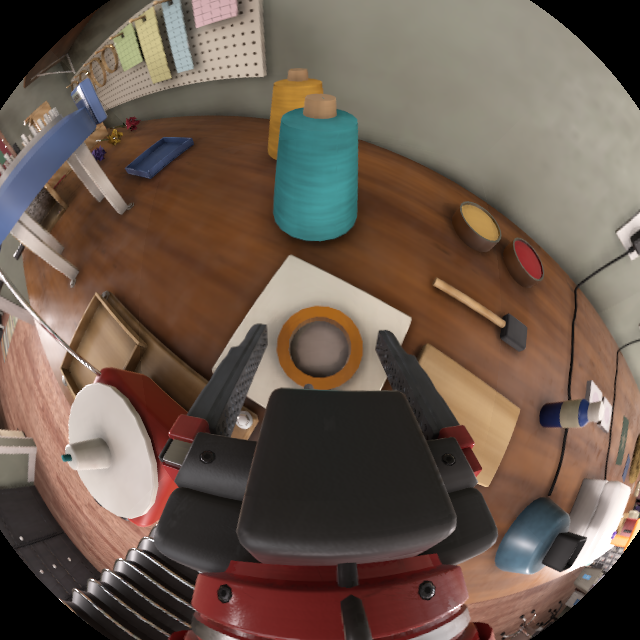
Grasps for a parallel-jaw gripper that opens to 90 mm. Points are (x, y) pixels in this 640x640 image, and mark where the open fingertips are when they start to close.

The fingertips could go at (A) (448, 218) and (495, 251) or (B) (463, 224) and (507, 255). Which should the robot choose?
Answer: A

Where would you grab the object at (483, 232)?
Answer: [[451, 209], [494, 251]]

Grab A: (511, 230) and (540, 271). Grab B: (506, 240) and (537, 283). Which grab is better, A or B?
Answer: B

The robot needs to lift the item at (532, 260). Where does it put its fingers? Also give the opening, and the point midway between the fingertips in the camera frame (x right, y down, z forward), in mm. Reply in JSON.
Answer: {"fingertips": [[504, 241], [534, 289]], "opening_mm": 90, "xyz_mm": [313, -86, 257]}

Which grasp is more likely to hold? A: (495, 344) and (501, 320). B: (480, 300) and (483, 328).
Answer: B

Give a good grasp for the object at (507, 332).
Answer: [[479, 324], [483, 303]]

